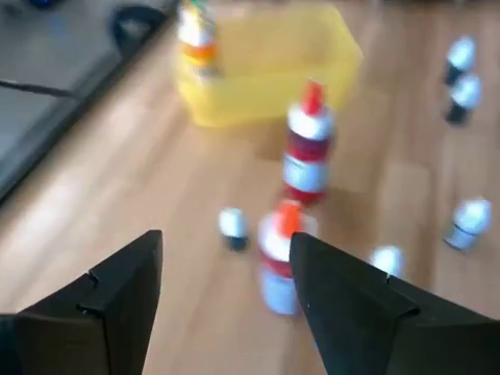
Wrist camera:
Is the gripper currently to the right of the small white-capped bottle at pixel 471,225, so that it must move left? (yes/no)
no
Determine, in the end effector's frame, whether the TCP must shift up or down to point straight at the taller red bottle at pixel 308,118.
up
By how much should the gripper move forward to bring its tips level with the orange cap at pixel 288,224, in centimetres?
7.0 centimetres
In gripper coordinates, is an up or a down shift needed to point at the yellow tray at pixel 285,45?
up
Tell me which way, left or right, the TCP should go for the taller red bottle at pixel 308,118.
right
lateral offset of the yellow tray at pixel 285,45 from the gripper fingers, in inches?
right by 3.9 inches
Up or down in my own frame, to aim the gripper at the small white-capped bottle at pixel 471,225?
down
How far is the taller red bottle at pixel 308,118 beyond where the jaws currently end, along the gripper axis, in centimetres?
15.3 centimetres
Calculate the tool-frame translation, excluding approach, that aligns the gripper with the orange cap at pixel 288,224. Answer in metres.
right by 0.037 metres, down by 0.024 metres
